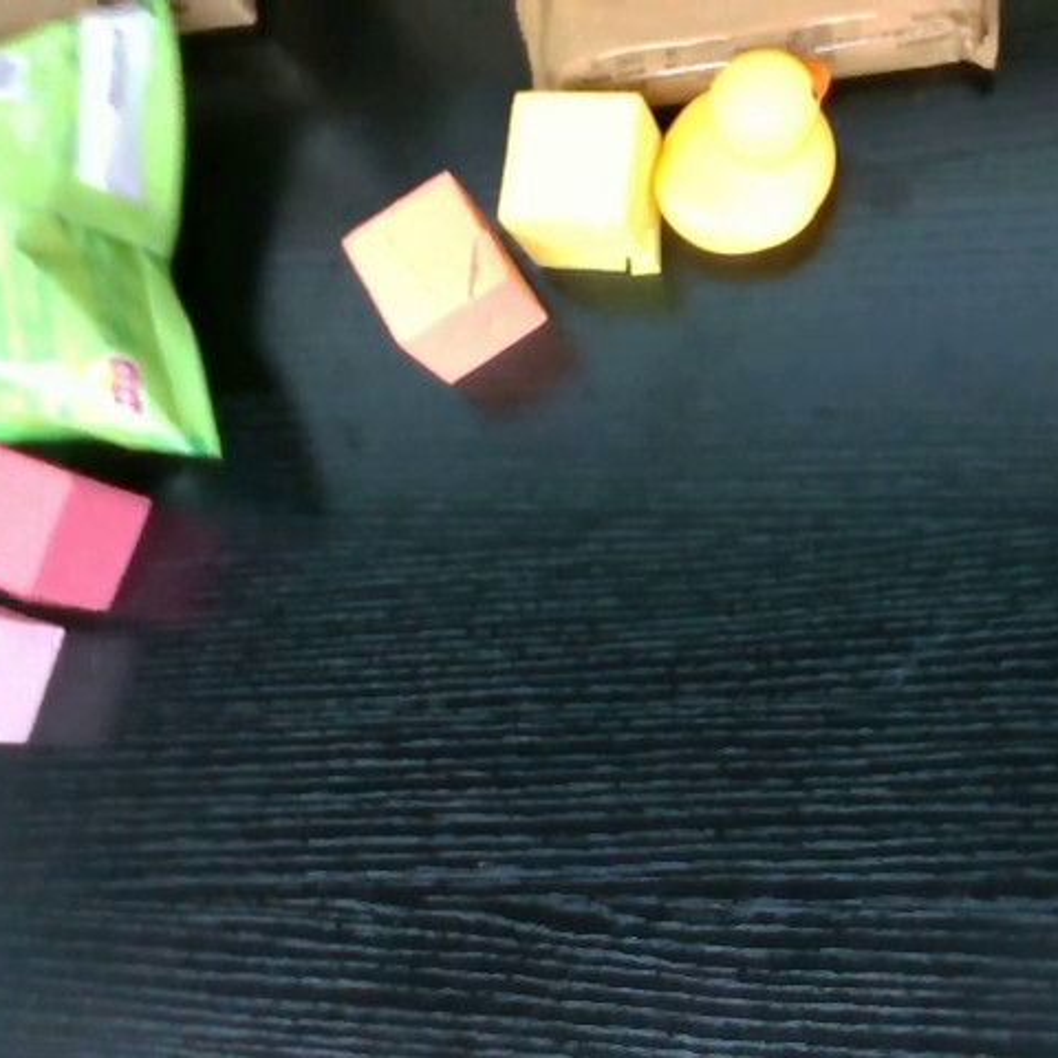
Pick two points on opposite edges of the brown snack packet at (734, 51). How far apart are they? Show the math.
Real span ≈ 13.2 cm
Edge pixels: (527, 51), (997, 51)
Span in the image = 997 − 527 = 470 px
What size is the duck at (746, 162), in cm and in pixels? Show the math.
Real span ≈ 5.2 cm
Edge pixels: (746, 54), (746, 254)
Span in the image = 254 − 54 = 200 px
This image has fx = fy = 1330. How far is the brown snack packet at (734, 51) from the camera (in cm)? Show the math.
Depth = focal length × real span ÷ span in the image = 1330 × 13.2 ÷ 470 = 37.4 cm
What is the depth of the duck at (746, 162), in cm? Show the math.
Depth = focal length × real span ÷ span in the image = 1330 × 5.2 ÷ 200 = 34.6 cm
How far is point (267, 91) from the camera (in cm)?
42.1
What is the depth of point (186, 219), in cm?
41.9
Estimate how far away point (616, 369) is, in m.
0.384
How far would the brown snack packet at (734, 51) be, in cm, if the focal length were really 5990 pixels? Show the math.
Depth = focal length × real span ÷ span in the image = 5990 × 13.2 ÷ 470 = 168.2 cm
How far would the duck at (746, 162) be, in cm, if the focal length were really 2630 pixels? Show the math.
Depth = focal length × real span ÷ span in the image = 2630 × 5.2 ÷ 200 = 68.4 cm
